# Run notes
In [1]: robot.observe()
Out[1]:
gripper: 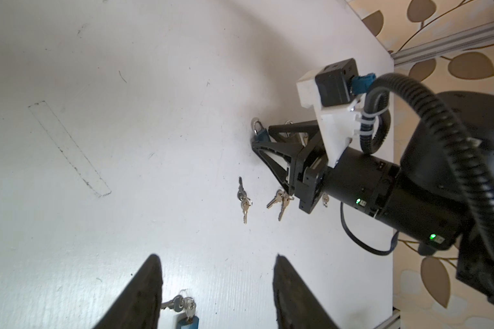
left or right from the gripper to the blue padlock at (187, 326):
left
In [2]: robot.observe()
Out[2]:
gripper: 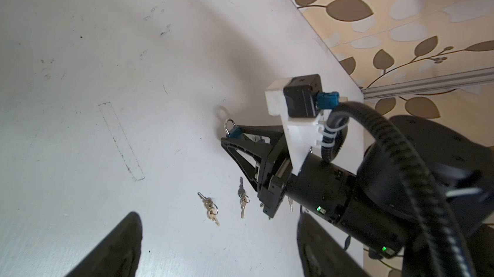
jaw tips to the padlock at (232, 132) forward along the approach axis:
174 mm
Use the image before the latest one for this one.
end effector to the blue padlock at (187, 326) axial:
62 mm
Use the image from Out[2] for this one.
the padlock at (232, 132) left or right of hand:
right
